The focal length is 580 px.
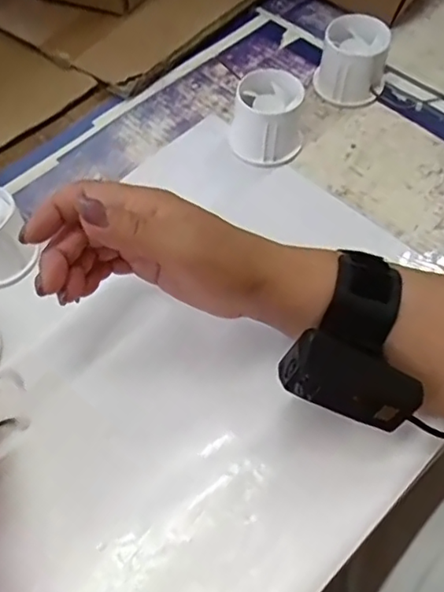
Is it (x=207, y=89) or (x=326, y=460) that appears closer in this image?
(x=326, y=460)

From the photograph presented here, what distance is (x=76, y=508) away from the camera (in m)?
0.345

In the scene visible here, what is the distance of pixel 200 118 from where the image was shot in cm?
48.2

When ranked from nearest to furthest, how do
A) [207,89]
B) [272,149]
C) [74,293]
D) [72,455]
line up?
[74,293], [72,455], [272,149], [207,89]

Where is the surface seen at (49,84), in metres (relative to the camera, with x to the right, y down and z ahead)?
(-0.156, -0.190, 0.501)

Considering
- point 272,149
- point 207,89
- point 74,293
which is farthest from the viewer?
point 207,89

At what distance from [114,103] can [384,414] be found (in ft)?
1.118

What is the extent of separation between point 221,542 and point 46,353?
0.164 meters

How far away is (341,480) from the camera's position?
337mm

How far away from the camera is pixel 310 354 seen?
29.2 centimetres

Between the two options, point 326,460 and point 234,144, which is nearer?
point 326,460

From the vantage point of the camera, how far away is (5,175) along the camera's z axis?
452 mm

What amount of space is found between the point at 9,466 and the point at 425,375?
0.252 metres

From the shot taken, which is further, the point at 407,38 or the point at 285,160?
the point at 407,38

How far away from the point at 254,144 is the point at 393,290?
0.180 meters

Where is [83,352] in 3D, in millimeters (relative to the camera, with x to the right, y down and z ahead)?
(-93, 38, 382)

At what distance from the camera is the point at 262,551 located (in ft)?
1.053

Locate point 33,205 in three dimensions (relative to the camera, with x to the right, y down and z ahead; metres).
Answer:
(-0.147, -0.070, 0.437)

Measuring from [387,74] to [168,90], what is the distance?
0.194 m

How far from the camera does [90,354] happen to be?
1.253ft

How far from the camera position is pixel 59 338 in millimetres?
386

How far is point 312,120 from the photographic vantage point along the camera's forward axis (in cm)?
48.2
